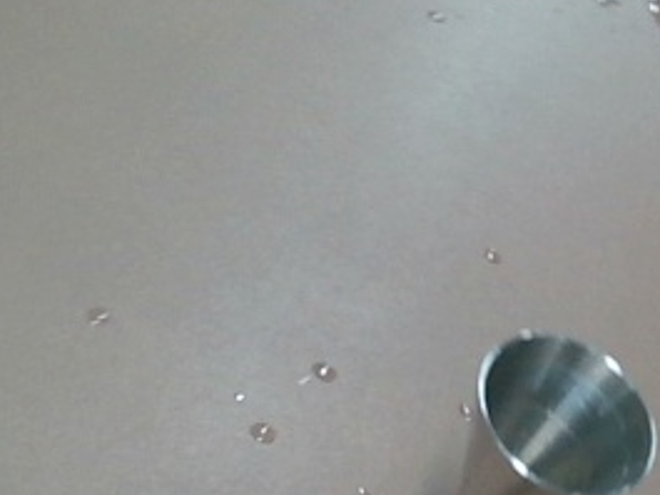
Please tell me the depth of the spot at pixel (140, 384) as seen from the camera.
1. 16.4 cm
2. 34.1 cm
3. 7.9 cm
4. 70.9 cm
2
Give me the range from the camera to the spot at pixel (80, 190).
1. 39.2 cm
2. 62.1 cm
1
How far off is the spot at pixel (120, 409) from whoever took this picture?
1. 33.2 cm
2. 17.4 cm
1
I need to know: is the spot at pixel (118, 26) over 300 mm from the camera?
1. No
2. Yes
2
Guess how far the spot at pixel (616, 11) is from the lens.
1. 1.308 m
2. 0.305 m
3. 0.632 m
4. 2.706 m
3
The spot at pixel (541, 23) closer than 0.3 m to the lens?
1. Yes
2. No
2
